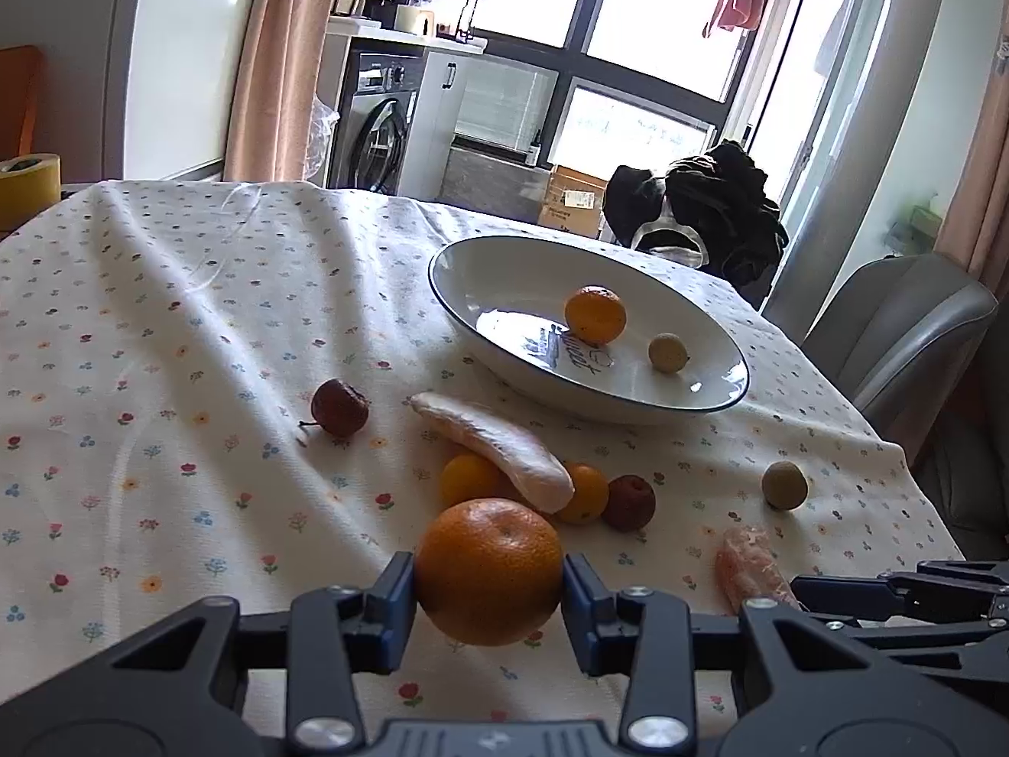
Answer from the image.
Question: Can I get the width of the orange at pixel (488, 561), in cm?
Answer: About 3.6 cm, judging by the image.

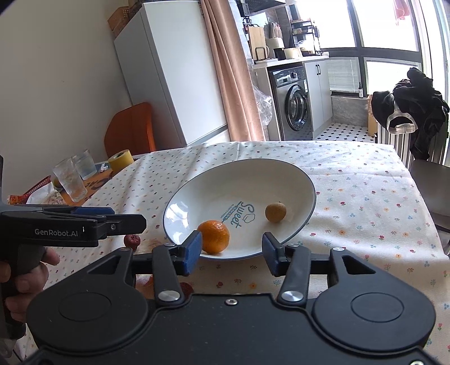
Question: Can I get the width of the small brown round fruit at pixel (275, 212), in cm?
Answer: About 2.7 cm, judging by the image.

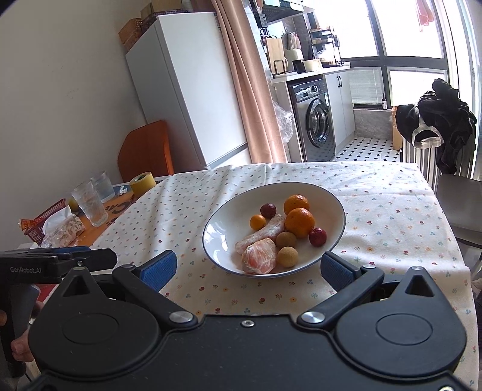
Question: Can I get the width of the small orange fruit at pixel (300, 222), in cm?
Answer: About 4.0 cm, judging by the image.

